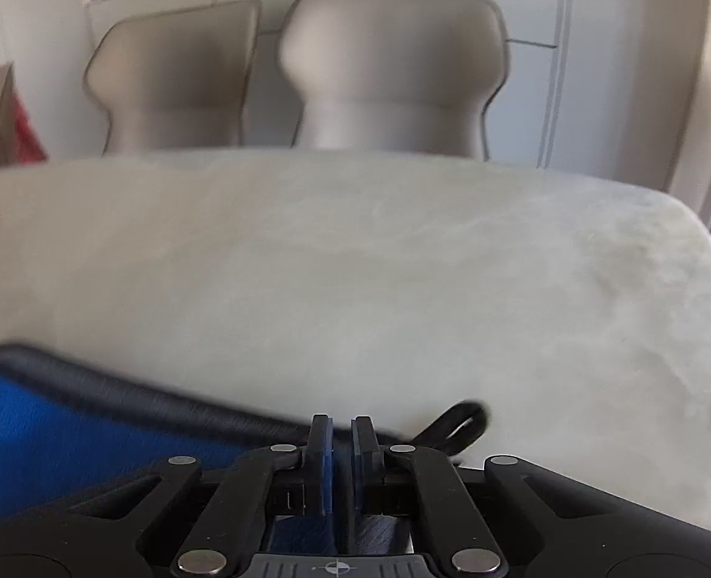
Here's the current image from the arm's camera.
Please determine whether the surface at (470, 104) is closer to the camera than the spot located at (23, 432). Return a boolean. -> False
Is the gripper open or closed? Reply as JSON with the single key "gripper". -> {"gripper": "closed"}
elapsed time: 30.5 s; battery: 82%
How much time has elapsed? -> 30.5 s
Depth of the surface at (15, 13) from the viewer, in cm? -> 96.3 cm.
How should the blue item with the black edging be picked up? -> Pinch it gently by its black edge or loop and lift it slowly.
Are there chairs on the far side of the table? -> Yes, there are.
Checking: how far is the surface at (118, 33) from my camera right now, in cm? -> 86.6 cm.
